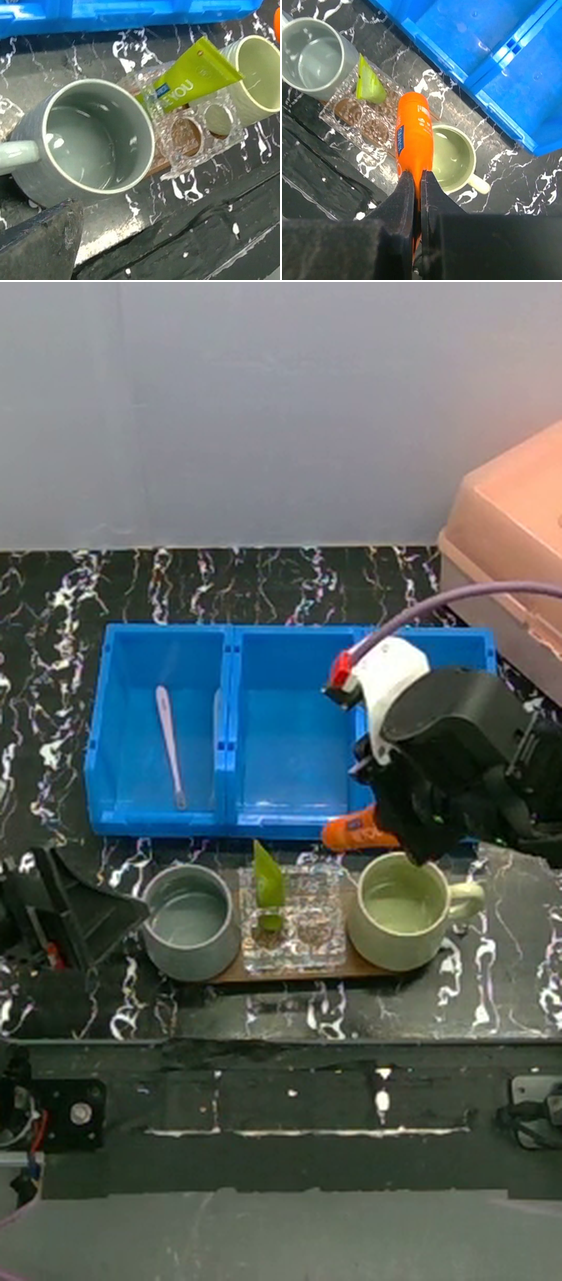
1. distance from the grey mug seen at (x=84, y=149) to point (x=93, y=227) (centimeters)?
8
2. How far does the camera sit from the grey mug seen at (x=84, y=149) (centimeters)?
36
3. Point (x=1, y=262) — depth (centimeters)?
9
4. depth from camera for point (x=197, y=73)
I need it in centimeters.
29
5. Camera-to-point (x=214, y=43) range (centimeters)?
53
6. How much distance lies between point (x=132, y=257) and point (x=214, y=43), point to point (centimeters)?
33
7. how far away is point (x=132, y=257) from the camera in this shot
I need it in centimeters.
40
